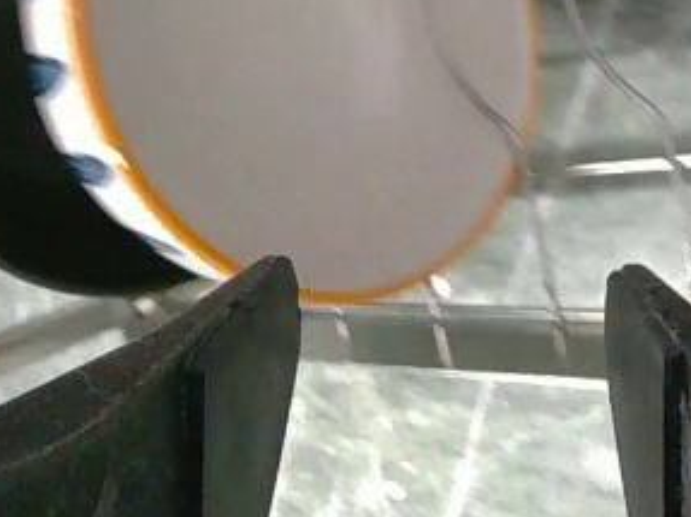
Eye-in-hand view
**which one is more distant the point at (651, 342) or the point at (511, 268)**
the point at (511, 268)

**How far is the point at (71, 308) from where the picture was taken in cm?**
31.1 cm

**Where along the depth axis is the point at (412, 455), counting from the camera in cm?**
35.4 cm

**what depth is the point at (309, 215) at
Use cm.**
18.3 cm

